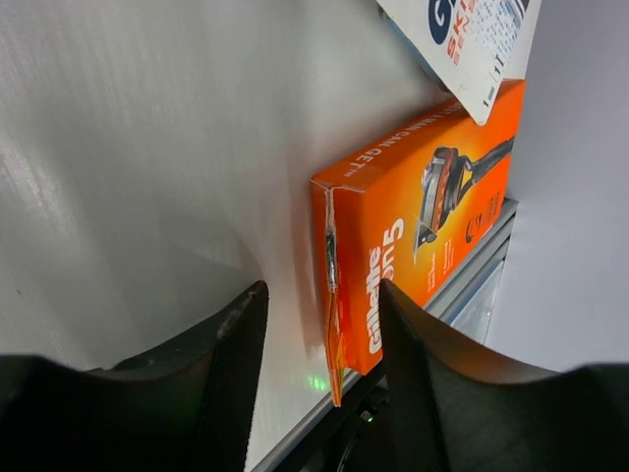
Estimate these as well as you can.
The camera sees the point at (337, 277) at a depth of 15.4 centimeters.
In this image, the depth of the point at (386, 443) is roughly 21.8 centimeters.
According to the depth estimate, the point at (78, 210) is 9.1 centimeters from the camera.
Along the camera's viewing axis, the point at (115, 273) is 10.2 centimeters out.
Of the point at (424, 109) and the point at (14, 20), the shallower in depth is the point at (14, 20).
